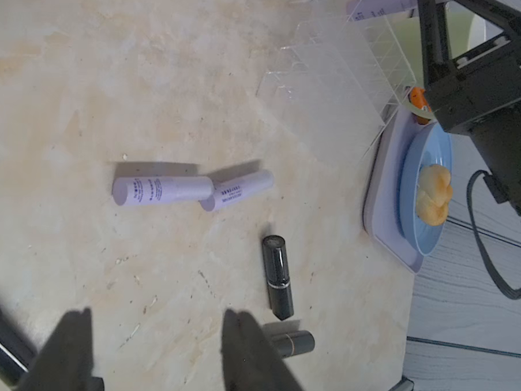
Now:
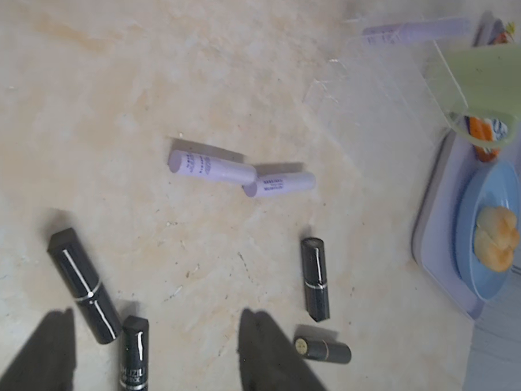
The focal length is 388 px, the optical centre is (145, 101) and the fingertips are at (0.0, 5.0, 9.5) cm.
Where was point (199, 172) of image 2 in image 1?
[150, 199]
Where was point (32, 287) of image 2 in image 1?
out of view
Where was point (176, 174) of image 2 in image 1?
[123, 206]
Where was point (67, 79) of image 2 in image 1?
out of view
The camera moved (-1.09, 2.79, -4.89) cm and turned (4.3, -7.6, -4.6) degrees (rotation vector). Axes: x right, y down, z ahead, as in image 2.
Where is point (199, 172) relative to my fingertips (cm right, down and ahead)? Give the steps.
In image 1: (150, 199)
Lens distortion: small
Without the rotation = (150, 199) rotated by (-4.3, 7.6, 4.6) degrees = (193, 234)
Parallax in y = 234 - 172 = 62 px
Pixels from centre = 234 - 101 = 133 px
Depth = (focal length * move down - pixels from centre * move ahead) / parallax = (388 * 2.79 - 133 * (-4.89)) / 62 = (1082.52 - (-650.37)) / 62 = 1732.89 / 62 = 27.9 cm
Right of the camera ~ 3.9 cm
Down from the camera ~ 4.7 cm
Offset = (right, down, depth) - fingertips = (3.9, 4.7, 27.9) - (0.0, 5.0, 9.5) = (3.9, -0.3, 18.4) cm
Is that point where the fingertips would close? no
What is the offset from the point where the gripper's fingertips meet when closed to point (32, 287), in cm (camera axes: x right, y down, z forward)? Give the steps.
In image 1: out of view, so can't triangulate
Estimated depth ~ 23.9 cm
Right of the camera ~ -7.1 cm
Down from the camera ~ 10.7 cm
Offset = (right, down, depth) - fingertips = (-7.1, 10.7, 23.9) - (0.0, 5.0, 9.5) = (-7.1, 5.7, 14.4) cm
Is that point where the fingertips would close? no
